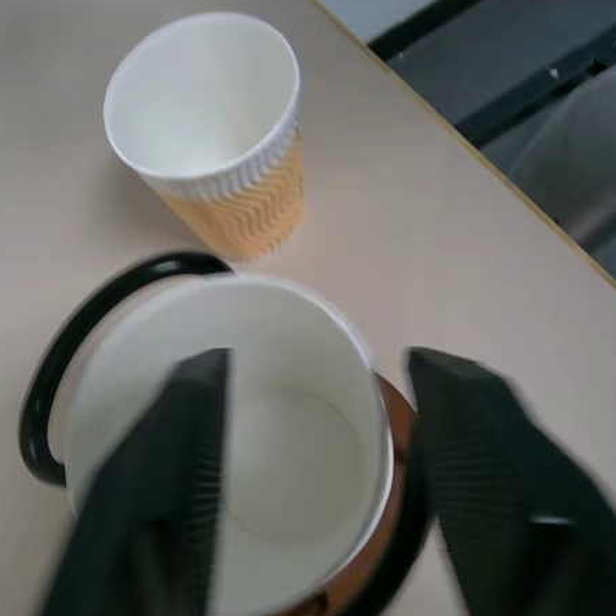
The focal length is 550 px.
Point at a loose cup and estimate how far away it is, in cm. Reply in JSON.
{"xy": [211, 123], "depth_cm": 23.2}
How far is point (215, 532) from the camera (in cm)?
8.3
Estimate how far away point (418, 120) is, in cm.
26.1
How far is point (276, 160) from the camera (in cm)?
20.0
